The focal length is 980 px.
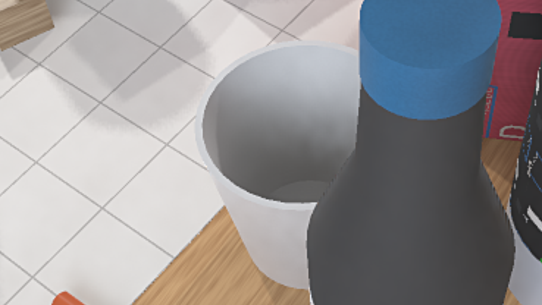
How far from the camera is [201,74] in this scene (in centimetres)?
51.3

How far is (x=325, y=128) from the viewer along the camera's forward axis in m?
0.438

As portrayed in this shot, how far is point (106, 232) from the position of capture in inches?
18.04

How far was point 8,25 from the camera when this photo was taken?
521 mm

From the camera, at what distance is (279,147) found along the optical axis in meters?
0.445
